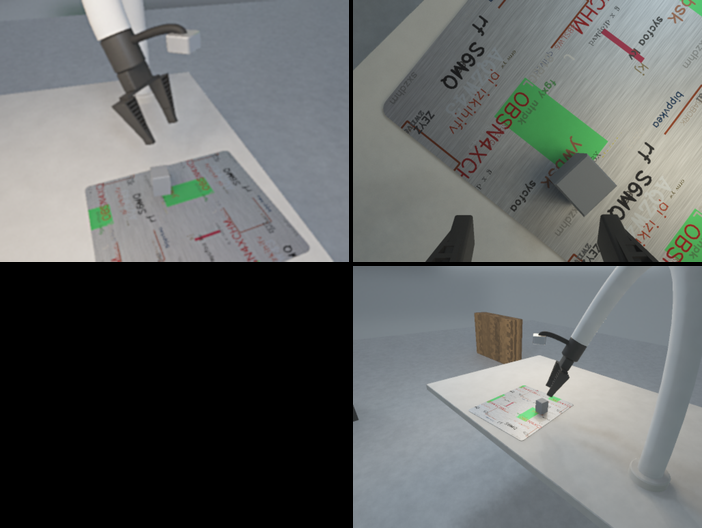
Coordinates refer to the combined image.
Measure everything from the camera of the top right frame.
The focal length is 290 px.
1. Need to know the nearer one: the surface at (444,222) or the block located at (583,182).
the block located at (583,182)
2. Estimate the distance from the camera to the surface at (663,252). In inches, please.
9.8 inches
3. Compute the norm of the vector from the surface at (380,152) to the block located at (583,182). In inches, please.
7.0 inches
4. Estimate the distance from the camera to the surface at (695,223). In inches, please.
9.9 inches
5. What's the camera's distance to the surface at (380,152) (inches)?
10.0 inches
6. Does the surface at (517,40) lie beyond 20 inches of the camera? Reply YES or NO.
NO
